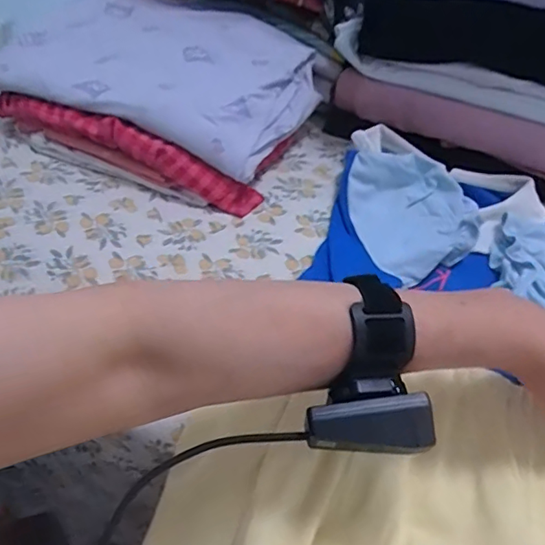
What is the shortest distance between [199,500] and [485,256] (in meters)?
0.35

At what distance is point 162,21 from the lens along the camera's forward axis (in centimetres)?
58.6

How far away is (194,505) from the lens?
0.35m

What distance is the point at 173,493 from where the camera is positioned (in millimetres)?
363

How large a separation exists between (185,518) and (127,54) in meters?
0.46

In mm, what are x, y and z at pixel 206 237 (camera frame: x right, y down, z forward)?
(-63, -32, 497)

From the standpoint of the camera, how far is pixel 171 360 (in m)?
0.24

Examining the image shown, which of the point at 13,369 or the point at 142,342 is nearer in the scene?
the point at 13,369

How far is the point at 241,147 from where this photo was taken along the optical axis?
0.51 m

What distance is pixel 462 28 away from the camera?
2.872 feet

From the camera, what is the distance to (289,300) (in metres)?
0.27

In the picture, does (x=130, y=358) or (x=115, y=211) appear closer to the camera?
(x=130, y=358)

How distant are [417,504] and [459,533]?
0.03 m

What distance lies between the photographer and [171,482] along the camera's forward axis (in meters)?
0.36

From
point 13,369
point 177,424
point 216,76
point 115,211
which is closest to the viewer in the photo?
point 13,369

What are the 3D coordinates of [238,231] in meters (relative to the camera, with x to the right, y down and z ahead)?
(-0.033, -0.039, 0.506)

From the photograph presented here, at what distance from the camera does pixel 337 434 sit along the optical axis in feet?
0.91

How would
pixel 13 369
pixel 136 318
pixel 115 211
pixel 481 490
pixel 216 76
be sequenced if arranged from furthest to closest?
pixel 216 76, pixel 115 211, pixel 481 490, pixel 136 318, pixel 13 369

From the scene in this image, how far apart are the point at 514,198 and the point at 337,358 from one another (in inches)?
13.88

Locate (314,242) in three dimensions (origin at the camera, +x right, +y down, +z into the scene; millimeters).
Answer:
(40, -28, 502)

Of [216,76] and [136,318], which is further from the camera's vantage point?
[216,76]

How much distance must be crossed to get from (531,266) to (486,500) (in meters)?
0.23

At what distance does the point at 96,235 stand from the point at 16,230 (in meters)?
0.07
